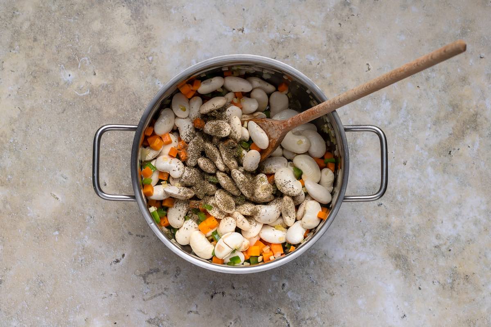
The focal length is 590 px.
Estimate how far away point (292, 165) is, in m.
0.65
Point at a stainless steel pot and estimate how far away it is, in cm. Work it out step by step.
Location: (303, 98)
Edge pixels: (95, 157), (384, 140)
Apparent size = sqrt((384 - 95)**2 + (157 - 140)**2) = 289 px
Real size ~ 29.1 cm
Depth = focal length * real size / apparent size = 590 * 29.1 / 289 = 59.4 cm
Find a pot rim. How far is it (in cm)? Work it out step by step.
Location: (238, 61)
Edge pixels: (221, 56), (254, 272)
Apparent size = sqrt((254 - 221)**2 + (272 - 56)**2) = 219 px
Real size ~ 21.8 cm
Depth = focal length * real size / apparent size = 590 * 21.8 / 219 = 58.7 cm
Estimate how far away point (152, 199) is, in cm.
62.4
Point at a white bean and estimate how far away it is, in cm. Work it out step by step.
Location: (307, 167)
Edge pixels: (297, 155), (318, 180)
Apparent size = sqrt((318 - 297)**2 + (180 - 155)**2) = 33 px
Real size ~ 3.6 cm
Depth = focal length * real size / apparent size = 590 * 3.6 / 33 = 64.4 cm
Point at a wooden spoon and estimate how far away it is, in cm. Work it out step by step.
Location: (353, 95)
Edge pixels: (260, 151), (464, 42)
Apparent size = sqrt((464 - 260)**2 + (151 - 42)**2) = 231 px
Real size ~ 20.3 cm
Depth = focal length * real size / apparent size = 590 * 20.3 / 231 = 51.8 cm
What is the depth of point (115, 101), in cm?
68.1
